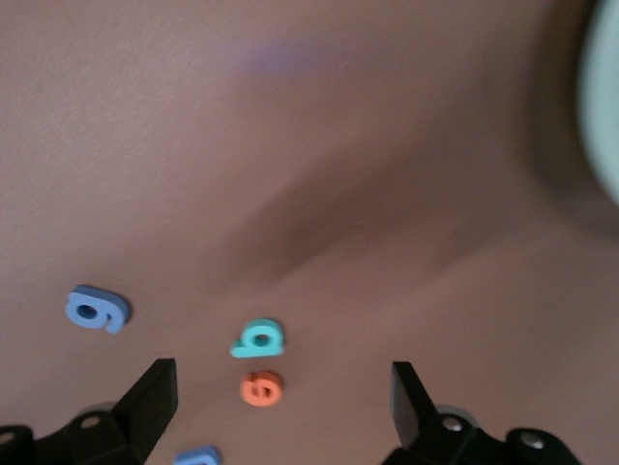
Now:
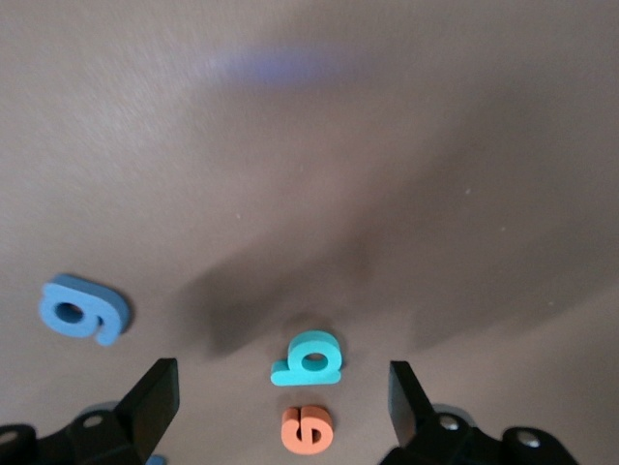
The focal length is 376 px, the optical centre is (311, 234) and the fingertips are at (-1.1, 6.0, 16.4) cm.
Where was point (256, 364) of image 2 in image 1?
[221, 342]
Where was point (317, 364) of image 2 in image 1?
[264, 342]
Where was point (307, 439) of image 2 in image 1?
[260, 395]
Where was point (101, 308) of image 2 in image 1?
[109, 308]
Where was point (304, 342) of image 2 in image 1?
[253, 327]
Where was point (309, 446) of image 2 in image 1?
[262, 400]
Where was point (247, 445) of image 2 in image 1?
[216, 400]
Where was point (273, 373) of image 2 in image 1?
[232, 349]
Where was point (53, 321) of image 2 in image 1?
[75, 317]
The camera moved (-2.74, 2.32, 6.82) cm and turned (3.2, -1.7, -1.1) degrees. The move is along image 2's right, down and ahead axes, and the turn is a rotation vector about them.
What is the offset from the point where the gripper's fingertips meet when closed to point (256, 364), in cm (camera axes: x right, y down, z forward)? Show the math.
In image 1: (221, 342)
Lens distortion: small
Without the rotation = (221, 342) rotated by (-3.2, 1.7, 1.1) degrees = (229, 363)
Shift in x = 229 - 256 = -27 px
Pixels from centre = 229 - 311 = -82 px
Depth = (focal length * move right - pixels from centre * move ahead) / shift = (376 * (-2.74) - (-82) * 6.82) / (-27) = (-1030.24 - (-559.24)) / (-27) = -471 / (-27) = 17.4 cm
Right of the camera = (x - centre x) * depth / focal length = (256 - 311) * 17.4 / 376 = -2.5 cm
Down from the camera = (y - centre y) * depth / focal length = (364 - 234) * 17.4 / 376 = 6.0 cm
Offset = (right, down, depth) - fingertips = (-2.5, 6.0, 17.4) - (-1.1, 6.0, 16.4) = (-1.4, 0.0, 1.0) cm
Between the fingers? maybe
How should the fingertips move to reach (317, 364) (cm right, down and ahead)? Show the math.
In image 1: (264, 342)
Lens distortion: small
Without the rotation = (264, 342) rotated by (-3.2, 1.7, 1.1) degrees = (272, 364)
Shift in x = 272 - 317 = -45 px
Pixels from centre = 272 - 311 = -39 px
Depth = (focal length * move right - pixels from centre * move ahead) / shift = (376 * (-2.74) - (-39) * 6.82) / (-45) = (-1030.24 - (-265.98)) / (-45) = -764.26 / (-45) = 17.0 cm
Right of the camera = (x - centre x) * depth / focal length = (317 - 311) * 17.0 / 376 = 0.3 cm
Down from the camera = (y - centre y) * depth / focal length = (364 - 234) * 17.0 / 376 = 5.9 cm
Offset = (right, down, depth) - fingertips = (0.3, 5.9, 17.0) - (-1.1, 6.0, 16.4) = (1.4, -0.1, 0.6) cm
Between the fingers? maybe
